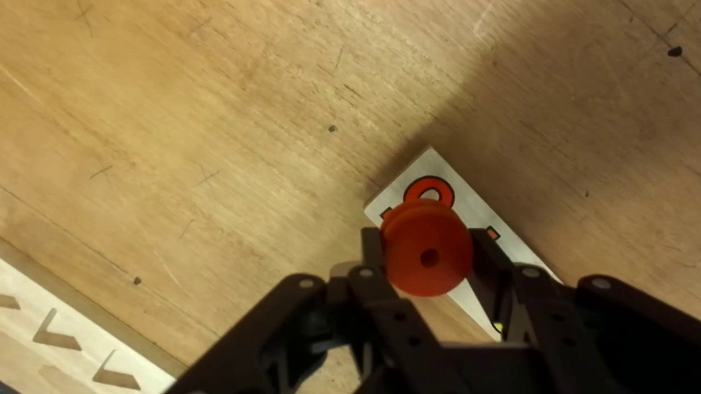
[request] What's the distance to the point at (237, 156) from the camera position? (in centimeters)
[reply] Estimated at 23.8 cm.
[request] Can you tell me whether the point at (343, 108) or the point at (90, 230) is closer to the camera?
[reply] The nearer one is the point at (343, 108).
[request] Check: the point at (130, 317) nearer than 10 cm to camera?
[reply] no
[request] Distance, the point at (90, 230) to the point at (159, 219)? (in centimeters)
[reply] Close to 4.9 cm.
